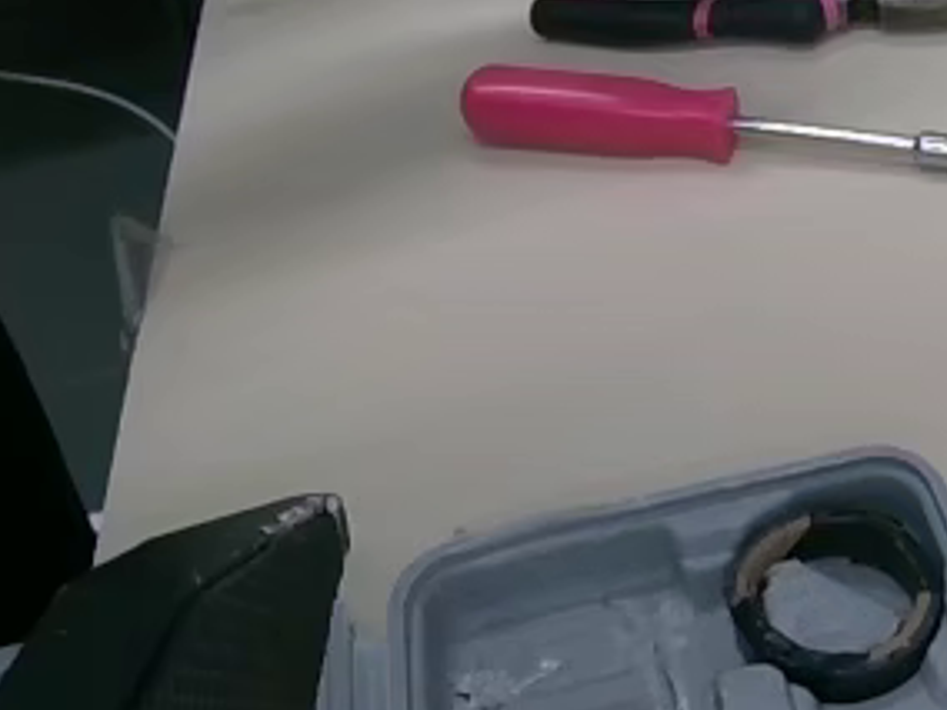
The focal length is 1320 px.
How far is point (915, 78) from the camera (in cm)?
41.2
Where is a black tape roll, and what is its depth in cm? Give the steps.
Pixel: (871, 538)
Edge pixels: (728, 606), (941, 606)
Span in the image = 941 - 728 = 213 px
Real span ≈ 4.3 cm
Distance = focal length × real span / span in the image = 1320 × 4.3 / 213 = 26.6 cm
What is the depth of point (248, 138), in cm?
47.1
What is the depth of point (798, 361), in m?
0.342
